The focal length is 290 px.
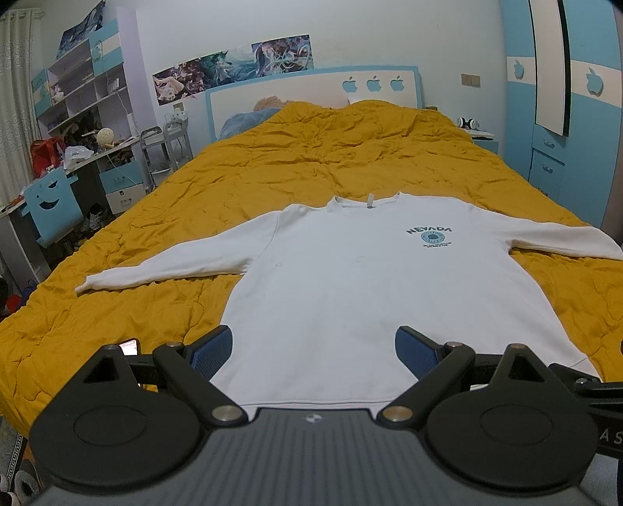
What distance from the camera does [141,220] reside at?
2.861ft

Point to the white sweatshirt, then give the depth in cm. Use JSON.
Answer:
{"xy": [362, 288], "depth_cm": 43.8}

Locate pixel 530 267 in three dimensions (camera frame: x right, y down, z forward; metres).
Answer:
(0.409, 0.015, 0.431)

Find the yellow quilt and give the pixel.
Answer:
(331, 164)

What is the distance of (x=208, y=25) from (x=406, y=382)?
8.408 ft

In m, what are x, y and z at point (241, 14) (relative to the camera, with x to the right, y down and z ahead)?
(-0.534, -1.878, 1.584)

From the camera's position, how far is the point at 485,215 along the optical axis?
0.60 meters

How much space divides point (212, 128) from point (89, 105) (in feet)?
4.28

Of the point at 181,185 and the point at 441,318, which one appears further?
the point at 181,185

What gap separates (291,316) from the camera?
40.0 centimetres

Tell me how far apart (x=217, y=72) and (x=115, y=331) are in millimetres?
2208

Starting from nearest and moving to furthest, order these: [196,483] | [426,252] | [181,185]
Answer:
1. [196,483]
2. [426,252]
3. [181,185]

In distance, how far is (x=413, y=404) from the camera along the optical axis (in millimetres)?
65

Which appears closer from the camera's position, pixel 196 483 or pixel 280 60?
pixel 196 483

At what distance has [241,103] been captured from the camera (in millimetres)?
1970

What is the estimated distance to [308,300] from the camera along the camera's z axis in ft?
1.41

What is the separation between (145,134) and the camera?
1.79m

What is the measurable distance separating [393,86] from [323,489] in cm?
226.9

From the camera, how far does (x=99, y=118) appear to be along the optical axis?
1.99 metres
